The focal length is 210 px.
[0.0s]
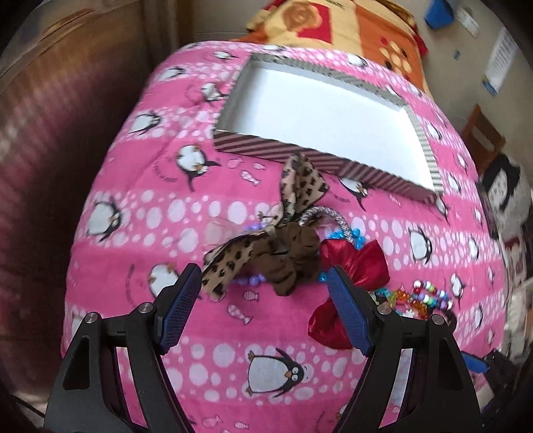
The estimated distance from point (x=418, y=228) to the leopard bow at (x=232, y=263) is 24.6 centimetres.
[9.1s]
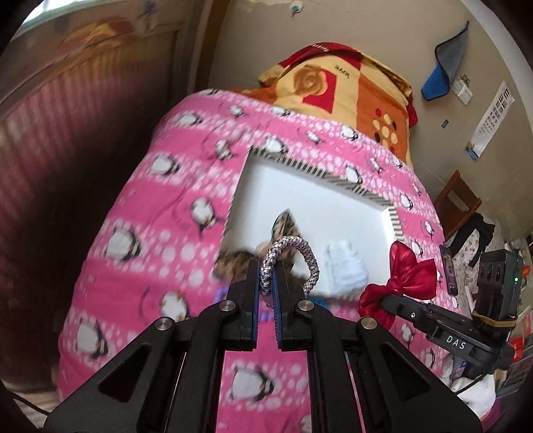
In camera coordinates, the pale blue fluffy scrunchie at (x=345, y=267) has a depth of 26.1 centimetres.
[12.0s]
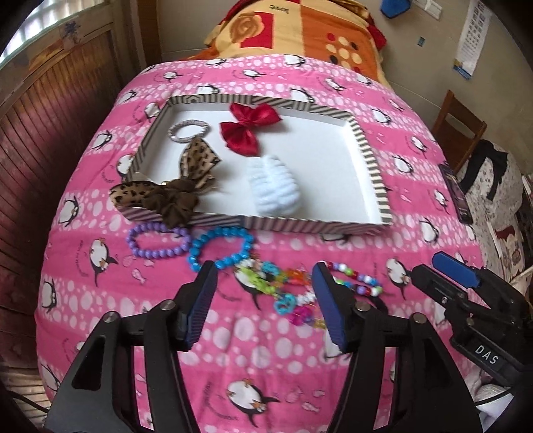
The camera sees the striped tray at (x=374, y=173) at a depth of 25.9 centimetres.
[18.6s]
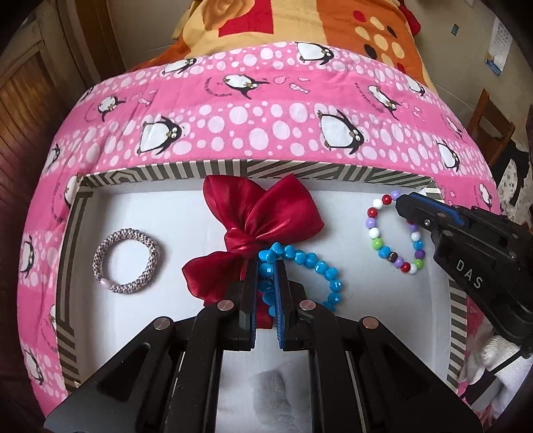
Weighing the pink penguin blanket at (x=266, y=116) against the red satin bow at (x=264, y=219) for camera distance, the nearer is the red satin bow.
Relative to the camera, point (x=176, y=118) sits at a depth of 18.9 centimetres.
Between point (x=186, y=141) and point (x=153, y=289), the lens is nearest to point (x=153, y=289).
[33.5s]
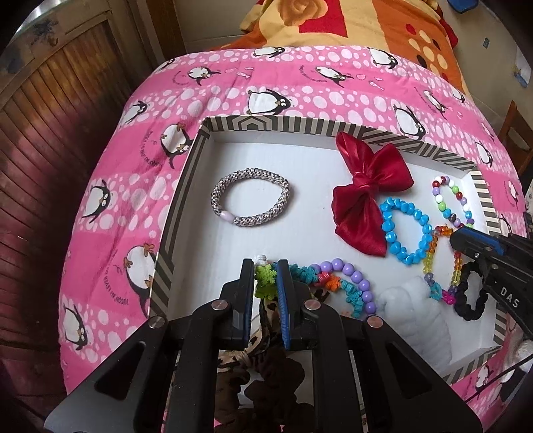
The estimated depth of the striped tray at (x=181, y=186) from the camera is 14.2 centimetres.
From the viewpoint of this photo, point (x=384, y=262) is 14.4 centimetres away.
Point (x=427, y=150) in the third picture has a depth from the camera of 35.8 centimetres.
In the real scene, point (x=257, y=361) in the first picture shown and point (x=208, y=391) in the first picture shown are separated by 5.5 centimetres, point to point.
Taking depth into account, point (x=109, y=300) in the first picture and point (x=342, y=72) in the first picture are 47.9 centimetres apart.
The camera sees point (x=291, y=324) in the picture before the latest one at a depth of 6.9 centimetres.
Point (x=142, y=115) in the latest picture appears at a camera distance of 20.9 centimetres.
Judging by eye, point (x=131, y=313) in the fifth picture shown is 13.2 centimetres from the camera.
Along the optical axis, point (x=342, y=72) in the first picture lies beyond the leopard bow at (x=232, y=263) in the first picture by 14.3 centimetres.
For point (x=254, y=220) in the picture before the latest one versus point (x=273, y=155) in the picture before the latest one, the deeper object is point (x=273, y=155) in the picture before the latest one.
